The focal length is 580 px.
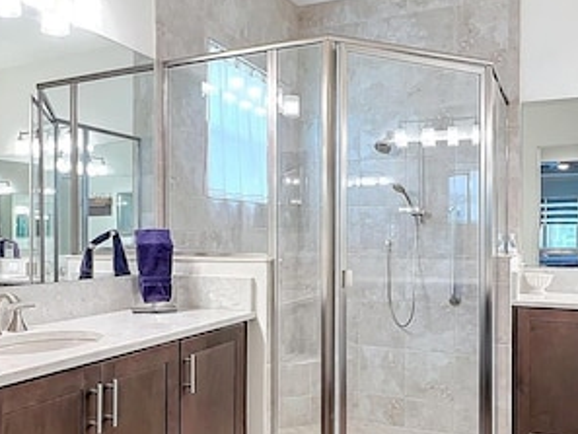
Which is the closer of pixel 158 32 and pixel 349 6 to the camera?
pixel 158 32

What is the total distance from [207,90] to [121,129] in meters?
0.51

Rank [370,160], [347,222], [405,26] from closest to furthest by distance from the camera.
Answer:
1. [347,222]
2. [370,160]
3. [405,26]

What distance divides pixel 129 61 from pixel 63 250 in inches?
35.6

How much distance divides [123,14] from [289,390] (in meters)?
1.81

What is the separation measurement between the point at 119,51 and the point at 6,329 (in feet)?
4.19

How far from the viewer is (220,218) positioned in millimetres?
2932

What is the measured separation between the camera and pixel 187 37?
3034 mm

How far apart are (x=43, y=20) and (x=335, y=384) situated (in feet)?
6.12

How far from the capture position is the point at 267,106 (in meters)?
2.75

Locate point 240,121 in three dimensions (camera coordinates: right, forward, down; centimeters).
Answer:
(-23, 291, -47)

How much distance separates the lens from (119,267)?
2.60 meters

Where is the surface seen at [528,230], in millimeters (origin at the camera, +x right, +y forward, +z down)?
(1455, 3434, 86)

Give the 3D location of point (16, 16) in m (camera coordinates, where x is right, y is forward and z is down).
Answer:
(-0.97, 2.14, -0.71)

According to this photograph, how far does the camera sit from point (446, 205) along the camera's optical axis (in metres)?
3.28

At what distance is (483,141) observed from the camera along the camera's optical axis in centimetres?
295

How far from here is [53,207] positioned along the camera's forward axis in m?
2.30

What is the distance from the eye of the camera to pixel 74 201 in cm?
241

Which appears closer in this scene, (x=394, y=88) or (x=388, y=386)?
(x=394, y=88)

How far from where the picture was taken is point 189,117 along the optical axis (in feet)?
9.61

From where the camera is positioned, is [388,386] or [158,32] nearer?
[158,32]

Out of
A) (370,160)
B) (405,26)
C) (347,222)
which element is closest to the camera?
(347,222)

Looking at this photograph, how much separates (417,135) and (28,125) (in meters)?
2.01
